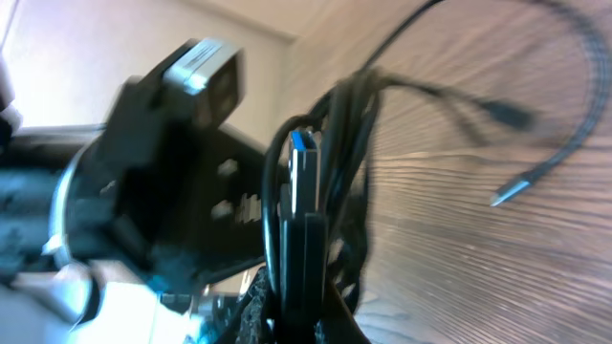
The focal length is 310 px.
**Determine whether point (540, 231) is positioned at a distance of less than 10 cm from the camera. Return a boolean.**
false

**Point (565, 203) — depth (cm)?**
19.9

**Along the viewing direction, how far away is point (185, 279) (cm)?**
13.2

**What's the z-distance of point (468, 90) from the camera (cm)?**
28.8

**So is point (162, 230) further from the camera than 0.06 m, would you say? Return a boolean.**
true

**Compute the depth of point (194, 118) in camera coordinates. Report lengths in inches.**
5.1

